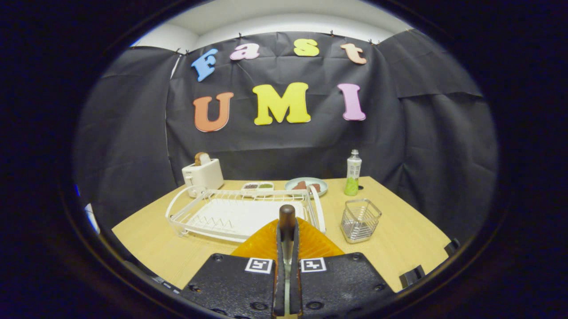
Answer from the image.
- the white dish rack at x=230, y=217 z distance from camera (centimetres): 39.0
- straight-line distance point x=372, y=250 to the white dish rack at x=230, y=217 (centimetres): 41.3
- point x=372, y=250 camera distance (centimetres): 22.3
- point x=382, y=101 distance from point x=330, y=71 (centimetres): 42.4
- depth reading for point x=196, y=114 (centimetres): 76.5
